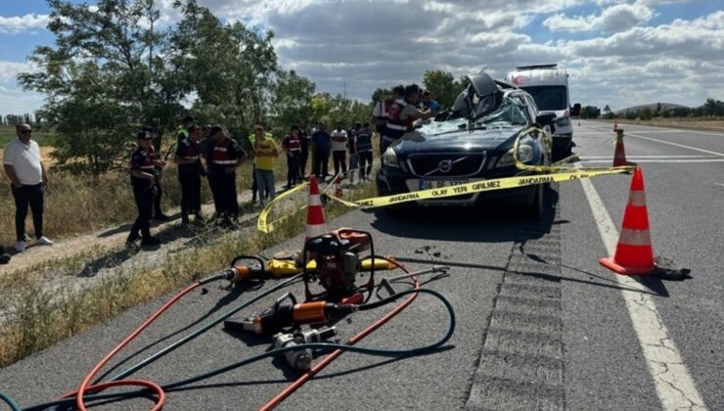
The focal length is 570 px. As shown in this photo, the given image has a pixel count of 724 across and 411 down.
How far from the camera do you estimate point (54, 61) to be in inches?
682

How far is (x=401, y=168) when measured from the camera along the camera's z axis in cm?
712

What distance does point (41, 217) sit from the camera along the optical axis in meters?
9.17

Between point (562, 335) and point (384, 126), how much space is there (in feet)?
21.4

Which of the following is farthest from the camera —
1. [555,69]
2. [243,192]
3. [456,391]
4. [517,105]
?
[555,69]

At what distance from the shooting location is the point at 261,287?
188 inches

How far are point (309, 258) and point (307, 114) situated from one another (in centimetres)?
3059

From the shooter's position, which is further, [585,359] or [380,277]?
[380,277]

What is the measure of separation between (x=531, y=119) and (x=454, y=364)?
592 centimetres

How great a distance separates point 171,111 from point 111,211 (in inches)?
284

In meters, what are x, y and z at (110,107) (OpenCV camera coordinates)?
(-7.60, -2.96, 17.19)

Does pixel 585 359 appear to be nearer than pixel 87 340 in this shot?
Yes

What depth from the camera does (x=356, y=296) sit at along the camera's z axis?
4.11 meters

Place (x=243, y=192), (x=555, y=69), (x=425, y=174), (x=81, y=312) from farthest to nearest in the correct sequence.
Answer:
(x=555, y=69)
(x=243, y=192)
(x=425, y=174)
(x=81, y=312)

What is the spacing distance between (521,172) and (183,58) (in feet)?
50.2

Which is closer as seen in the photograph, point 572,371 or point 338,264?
point 572,371

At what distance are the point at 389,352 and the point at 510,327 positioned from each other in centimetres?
86

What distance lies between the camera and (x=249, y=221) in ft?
29.9

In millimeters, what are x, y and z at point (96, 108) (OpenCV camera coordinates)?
(-7988, -2927, 17141)

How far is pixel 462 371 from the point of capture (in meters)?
3.02

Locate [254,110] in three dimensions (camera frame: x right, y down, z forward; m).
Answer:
(-4.83, -4.30, 25.70)

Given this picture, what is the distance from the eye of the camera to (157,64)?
60.0 feet

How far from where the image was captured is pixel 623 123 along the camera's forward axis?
2552 inches
